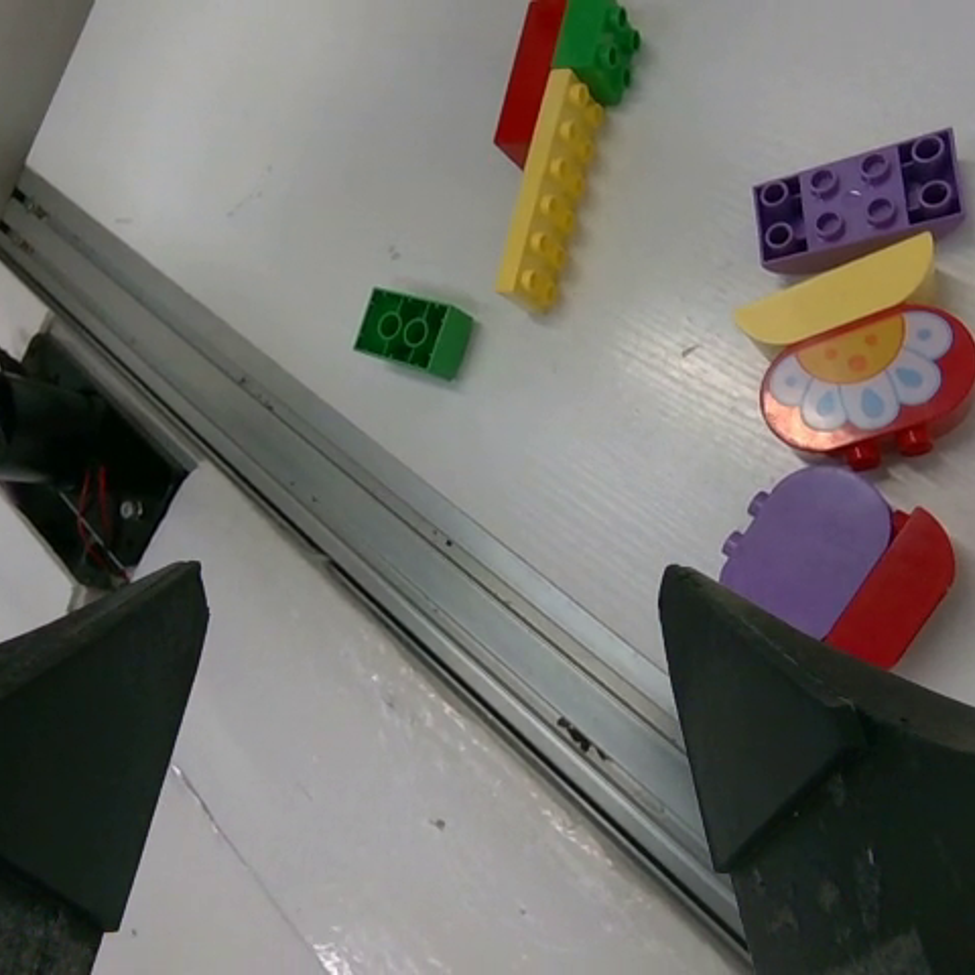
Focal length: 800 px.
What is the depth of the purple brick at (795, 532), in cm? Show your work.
Actual span: about 4.0 cm
Endpoints: (753, 504), (864, 578)
Span in the image = sqrt((864 - 753)^2 + (578 - 504)^2) = 133 px
Distance = focal length * actual span / span in the image = 800 * 4.0 / 133 = 24.1 cm
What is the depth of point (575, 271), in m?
0.345
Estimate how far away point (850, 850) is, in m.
0.077
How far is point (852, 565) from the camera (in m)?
0.244
